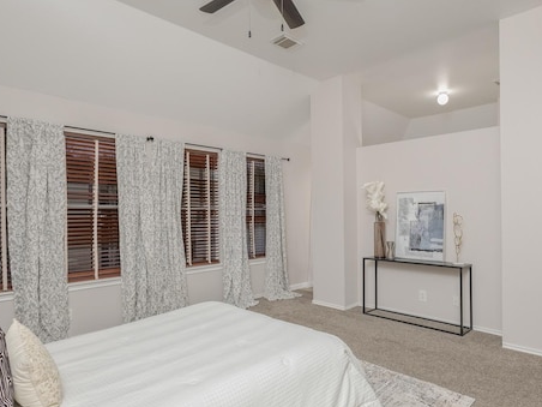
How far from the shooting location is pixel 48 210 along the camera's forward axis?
378 cm

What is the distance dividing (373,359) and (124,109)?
3.81m

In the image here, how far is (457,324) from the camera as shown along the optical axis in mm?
3850

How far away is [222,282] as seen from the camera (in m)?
5.11

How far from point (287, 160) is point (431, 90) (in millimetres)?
2457

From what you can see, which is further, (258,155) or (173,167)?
(258,155)

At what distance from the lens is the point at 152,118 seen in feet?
15.0

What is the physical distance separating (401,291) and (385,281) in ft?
0.82

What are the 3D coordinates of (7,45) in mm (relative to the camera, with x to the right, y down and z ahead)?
(-2201, -1331, 3312)

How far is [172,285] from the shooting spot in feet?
14.9

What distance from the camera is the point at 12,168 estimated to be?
11.8 ft

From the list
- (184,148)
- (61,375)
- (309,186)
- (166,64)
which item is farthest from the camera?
(309,186)

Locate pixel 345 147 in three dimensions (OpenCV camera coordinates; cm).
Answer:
(103, -76, 475)

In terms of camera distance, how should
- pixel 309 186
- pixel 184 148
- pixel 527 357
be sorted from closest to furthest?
pixel 527 357, pixel 184 148, pixel 309 186

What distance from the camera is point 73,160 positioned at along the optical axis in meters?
4.07

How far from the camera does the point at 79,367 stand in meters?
1.76

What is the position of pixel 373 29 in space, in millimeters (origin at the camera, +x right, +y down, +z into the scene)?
(1023, -1709, 3468)

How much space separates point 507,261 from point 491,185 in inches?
35.3

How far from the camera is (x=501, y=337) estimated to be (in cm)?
332

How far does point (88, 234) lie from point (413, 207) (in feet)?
12.5

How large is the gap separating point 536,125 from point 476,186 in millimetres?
922

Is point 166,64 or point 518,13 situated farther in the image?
point 166,64

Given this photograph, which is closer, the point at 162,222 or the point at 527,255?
the point at 527,255
